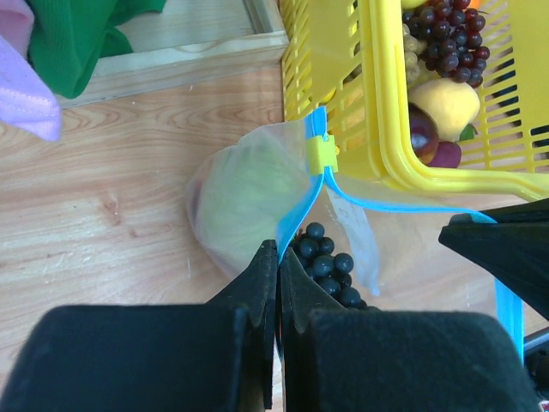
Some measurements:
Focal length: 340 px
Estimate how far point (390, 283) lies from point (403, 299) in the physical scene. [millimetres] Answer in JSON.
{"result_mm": 29}
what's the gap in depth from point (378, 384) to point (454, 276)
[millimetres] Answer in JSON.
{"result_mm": 444}
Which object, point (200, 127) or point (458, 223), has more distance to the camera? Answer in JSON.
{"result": "point (200, 127)"}
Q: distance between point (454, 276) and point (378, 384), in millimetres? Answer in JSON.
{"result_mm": 511}
